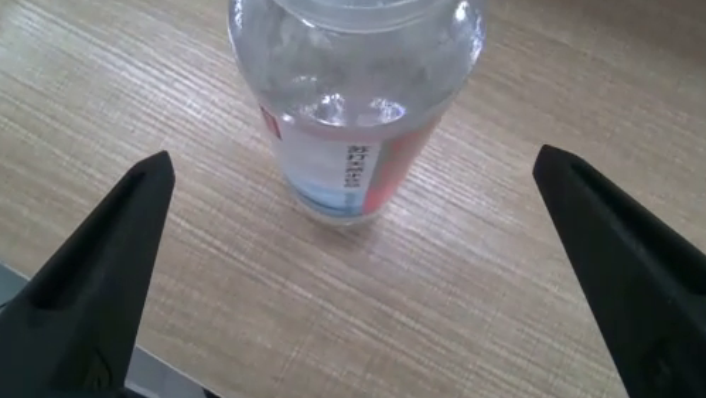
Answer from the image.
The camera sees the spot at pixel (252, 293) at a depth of 215 mm.
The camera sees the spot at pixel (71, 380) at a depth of 69 mm.
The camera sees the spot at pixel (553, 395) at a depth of 218 mm.
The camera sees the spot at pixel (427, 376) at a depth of 214 mm.
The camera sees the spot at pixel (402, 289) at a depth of 221 mm.
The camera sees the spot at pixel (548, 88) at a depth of 246 mm.
